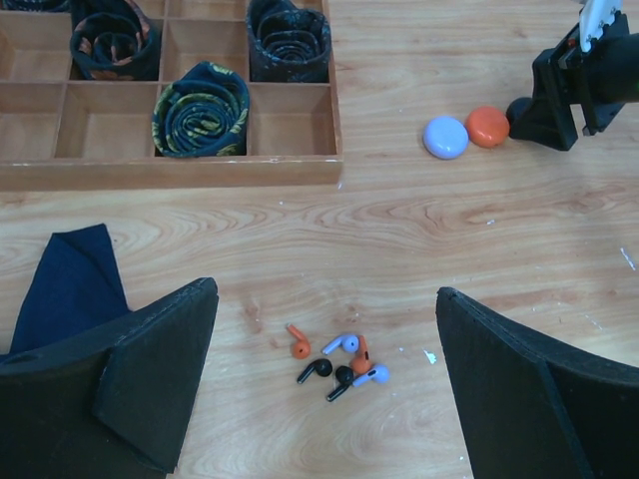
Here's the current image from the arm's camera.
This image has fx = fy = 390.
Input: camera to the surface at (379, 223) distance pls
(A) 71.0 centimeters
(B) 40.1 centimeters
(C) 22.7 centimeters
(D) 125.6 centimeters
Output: B
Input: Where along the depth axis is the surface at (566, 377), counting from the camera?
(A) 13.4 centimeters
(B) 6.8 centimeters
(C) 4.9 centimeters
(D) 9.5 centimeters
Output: B
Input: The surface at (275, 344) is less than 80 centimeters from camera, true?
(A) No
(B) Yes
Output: B
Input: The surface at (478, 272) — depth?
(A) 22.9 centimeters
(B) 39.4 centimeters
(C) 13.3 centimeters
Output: B
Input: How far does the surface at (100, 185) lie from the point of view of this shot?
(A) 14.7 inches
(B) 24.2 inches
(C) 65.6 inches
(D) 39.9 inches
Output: A
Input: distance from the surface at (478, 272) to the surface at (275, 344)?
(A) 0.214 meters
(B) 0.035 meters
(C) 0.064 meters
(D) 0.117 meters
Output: A
